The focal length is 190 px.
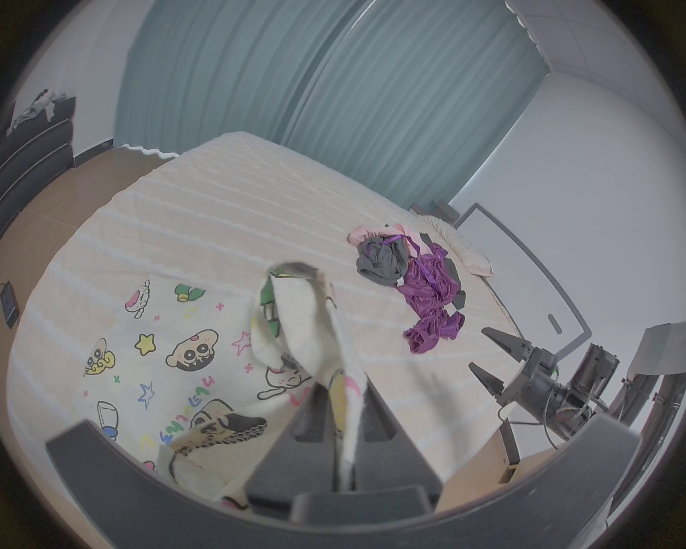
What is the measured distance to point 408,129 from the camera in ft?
4.01

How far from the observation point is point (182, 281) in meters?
0.21

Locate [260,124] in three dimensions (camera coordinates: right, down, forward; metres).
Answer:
(-0.606, -1.106, 1.058)

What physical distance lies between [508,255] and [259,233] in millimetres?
1702

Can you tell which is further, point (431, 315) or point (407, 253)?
point (407, 253)

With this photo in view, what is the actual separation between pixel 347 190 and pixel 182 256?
33.03 inches

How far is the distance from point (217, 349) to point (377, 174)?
172.0 centimetres

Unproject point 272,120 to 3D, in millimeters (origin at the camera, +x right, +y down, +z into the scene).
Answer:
(-513, -1116, 1055)

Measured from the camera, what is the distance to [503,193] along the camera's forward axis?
1263mm

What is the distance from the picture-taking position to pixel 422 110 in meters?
1.10

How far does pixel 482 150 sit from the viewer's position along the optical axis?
1.37 metres

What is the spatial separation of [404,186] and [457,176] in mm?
627

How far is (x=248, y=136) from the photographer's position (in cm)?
82.6

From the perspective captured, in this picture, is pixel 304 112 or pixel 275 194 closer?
pixel 275 194

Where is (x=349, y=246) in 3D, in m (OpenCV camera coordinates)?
(0.020, -0.080, 0.519)

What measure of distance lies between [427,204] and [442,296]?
1702 mm

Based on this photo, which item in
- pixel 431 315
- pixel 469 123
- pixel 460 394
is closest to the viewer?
pixel 460 394

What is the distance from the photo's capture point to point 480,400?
0.35m

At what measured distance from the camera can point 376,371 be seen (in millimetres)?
283

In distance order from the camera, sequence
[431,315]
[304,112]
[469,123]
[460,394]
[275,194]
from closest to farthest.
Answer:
[460,394] → [431,315] → [275,194] → [304,112] → [469,123]

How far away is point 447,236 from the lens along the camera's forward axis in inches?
52.31

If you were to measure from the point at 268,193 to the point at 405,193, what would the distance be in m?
1.57

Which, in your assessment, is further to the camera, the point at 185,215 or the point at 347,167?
the point at 347,167
